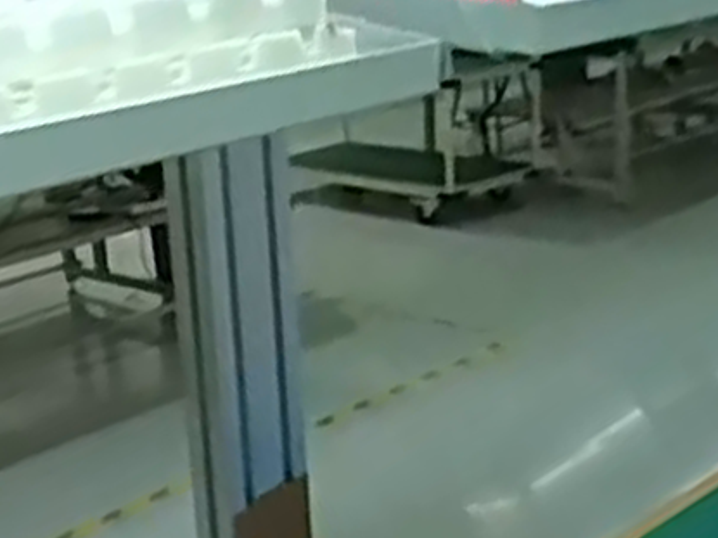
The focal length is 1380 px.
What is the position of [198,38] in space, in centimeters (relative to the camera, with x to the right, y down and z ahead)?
(-7.3, -10.5, 62.8)

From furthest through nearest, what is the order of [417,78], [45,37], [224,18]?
1. [417,78]
2. [224,18]
3. [45,37]

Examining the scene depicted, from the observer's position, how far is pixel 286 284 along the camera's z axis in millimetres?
992

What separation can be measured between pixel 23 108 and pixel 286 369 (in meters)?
0.494

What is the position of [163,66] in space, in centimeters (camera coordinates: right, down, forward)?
(-8.7, -9.0, 61.3)

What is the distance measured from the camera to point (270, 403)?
1.005m

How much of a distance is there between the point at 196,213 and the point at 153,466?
2.699 feet

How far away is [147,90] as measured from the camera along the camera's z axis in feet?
1.993

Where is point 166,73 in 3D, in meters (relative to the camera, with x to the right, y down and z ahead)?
(-0.086, -0.087, 0.614)

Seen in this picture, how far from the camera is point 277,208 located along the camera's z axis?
0.976 metres

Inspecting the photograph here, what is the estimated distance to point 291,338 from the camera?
1.004 meters

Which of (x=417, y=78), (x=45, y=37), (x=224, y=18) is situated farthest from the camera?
(x=417, y=78)

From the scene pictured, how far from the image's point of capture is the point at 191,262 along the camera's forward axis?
0.959 metres

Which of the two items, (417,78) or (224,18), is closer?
(224,18)

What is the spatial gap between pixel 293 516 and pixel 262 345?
0.453 ft

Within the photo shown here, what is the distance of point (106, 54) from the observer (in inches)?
23.48

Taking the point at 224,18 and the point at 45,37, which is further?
the point at 224,18

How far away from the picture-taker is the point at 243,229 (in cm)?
96.1

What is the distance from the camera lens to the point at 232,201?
3.126ft

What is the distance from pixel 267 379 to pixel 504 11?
32.3 cm

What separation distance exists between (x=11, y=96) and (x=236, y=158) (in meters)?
0.400

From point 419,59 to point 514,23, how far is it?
7.8 cm
